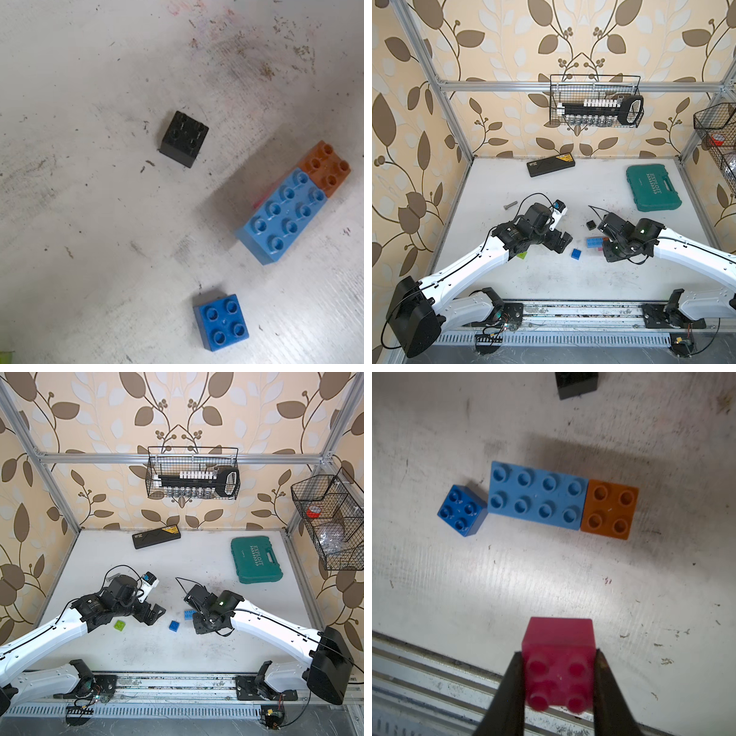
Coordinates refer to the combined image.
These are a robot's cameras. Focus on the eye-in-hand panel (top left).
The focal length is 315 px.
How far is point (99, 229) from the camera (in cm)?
25.1
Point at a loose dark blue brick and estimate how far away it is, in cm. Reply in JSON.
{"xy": [220, 323], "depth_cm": 23.3}
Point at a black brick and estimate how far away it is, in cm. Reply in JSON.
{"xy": [184, 138], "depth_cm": 26.1}
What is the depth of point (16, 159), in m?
0.253
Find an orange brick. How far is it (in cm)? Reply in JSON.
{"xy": [325, 167], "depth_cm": 23.4}
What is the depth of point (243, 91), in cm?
30.5
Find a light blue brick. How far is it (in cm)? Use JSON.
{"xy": [283, 216], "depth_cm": 21.7}
